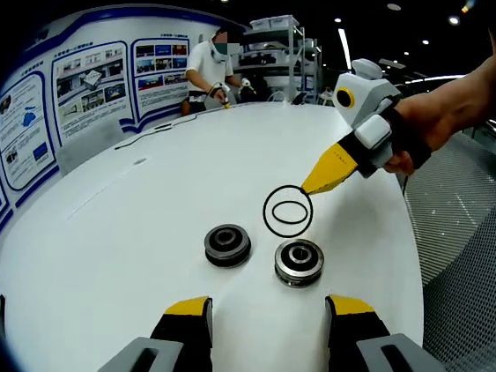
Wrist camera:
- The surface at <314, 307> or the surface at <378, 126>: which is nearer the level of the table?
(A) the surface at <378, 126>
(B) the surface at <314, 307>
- (B)
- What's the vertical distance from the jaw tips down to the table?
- 0.022 m
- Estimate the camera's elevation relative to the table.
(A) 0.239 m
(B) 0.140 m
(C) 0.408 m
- (B)
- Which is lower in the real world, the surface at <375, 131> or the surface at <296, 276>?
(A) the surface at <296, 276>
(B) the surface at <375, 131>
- (A)
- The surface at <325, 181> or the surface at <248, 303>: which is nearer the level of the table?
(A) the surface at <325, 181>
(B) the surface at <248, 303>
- (B)
